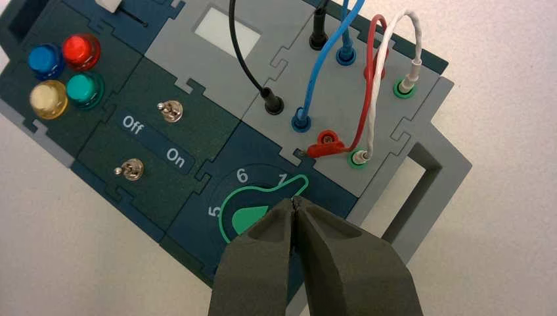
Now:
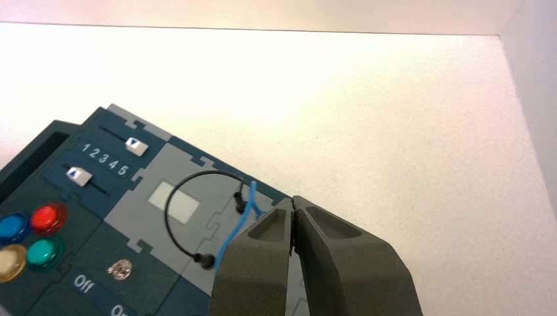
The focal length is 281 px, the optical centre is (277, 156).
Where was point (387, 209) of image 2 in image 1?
[493, 68]
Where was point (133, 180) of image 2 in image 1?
[173, 5]
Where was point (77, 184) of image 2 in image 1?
[107, 10]
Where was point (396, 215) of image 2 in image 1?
[504, 76]
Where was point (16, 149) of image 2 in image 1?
out of view
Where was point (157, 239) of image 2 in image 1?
[208, 79]
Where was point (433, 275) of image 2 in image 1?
[539, 149]
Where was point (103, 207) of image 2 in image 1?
[141, 39]
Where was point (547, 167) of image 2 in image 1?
out of view
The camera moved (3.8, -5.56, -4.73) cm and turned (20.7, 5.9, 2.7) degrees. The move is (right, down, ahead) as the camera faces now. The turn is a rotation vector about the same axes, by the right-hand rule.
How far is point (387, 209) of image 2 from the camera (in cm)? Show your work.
In image 1: (493, 68)
Lens distortion: small
With the camera's turn undone = (493, 68) rotated by (-20.7, -5.9, -2.7) degrees = (440, 166)
Disparity in x = 440 - 387 = 53 px
Pixels from centre = 440 - 277 = 163 px
Depth = (focal length * move right - pixels from centre * move ahead) / disparity = (281 * 3.8 - 163 * (-4.73)) / 53 = (1067.8 - (-770.99)) / 53 = 1838.79 / 53 = 34.7 cm
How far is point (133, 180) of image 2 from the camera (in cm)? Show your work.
In image 1: (173, 5)
Lens distortion: small
With the camera's turn undone = (173, 5) rotated by (-20.7, -5.9, -2.7) degrees = (148, 120)
Disparity in y = 120 - 180 = -60 px
Pixels from centre = 120 - 156 = -36 px
Depth = (focal length * move down - pixels from centre * move ahead) / disparity = (281 * (-5.56) - (-36) * (-4.73)) / (-60) = (-1562.36 - 170.28) / (-60) = -1732.64 / (-60) = 28.9 cm
